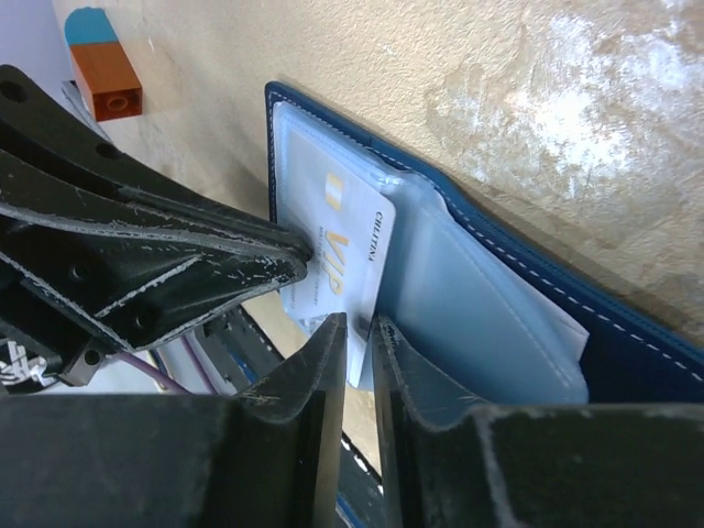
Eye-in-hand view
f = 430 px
Q: Left or right of the gripper: the plastic sleeve at (473, 298)?
A: right
